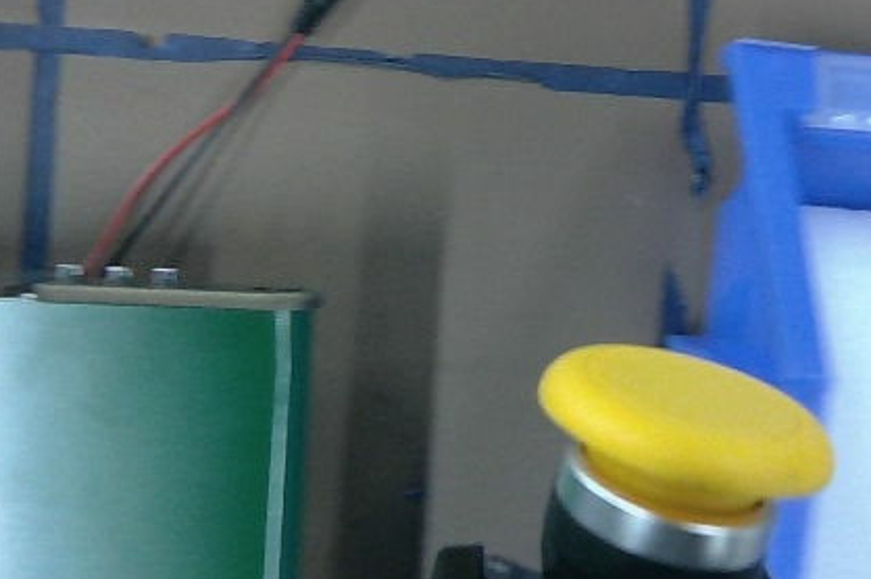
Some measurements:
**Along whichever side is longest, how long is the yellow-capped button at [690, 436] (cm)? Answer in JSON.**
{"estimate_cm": 4.2}

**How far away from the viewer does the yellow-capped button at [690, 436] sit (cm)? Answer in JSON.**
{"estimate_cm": 12.9}

